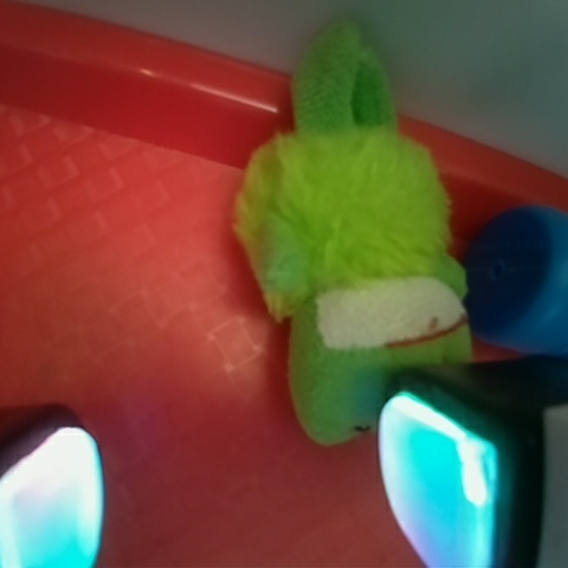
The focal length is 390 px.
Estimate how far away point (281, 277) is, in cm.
7.1
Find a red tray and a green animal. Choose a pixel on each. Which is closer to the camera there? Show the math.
Red tray: at (66, 153), depth ≈ 9.3 cm
Green animal: at (342, 227), depth ≈ 6.6 cm
Comparison: 6.6 < 9.3
Closer: green animal
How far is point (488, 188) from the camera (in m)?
0.09
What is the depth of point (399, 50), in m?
0.08
